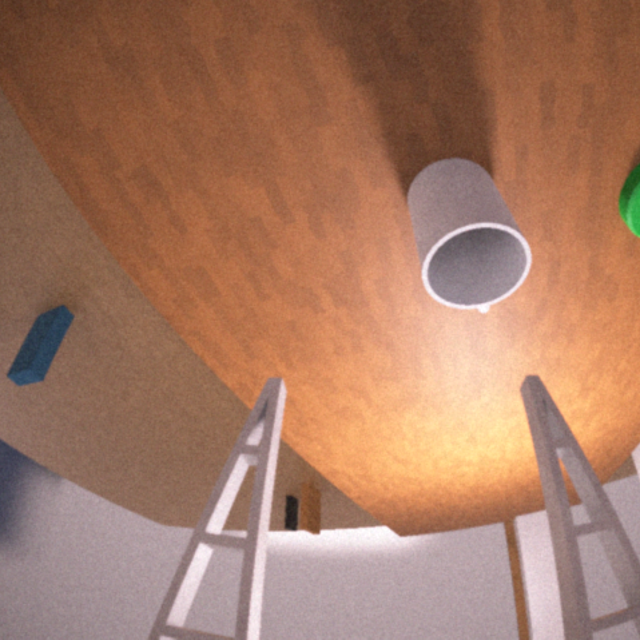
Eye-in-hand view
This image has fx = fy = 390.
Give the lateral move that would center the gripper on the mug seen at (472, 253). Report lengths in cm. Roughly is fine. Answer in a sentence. The left-right offset of the mug seen at (472, 253) with respect to the end effector is 7 centimeters right.
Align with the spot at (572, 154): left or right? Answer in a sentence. Measured against the claw, the spot at (572, 154) lies right.
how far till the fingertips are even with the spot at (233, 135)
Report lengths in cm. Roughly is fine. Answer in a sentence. The axial distance from the jaws to the spot at (233, 135) is 22 centimeters.
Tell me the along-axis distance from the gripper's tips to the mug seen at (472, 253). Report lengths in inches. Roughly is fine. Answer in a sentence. In the gripper's forward direction, the gap from the tips to the mug seen at (472, 253) measures 8 inches.
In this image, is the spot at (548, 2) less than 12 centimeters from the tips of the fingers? nope
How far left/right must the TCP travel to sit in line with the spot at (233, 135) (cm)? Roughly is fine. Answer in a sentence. In the left-right direction, the spot at (233, 135) is displaced from the claw by 12 centimeters left.
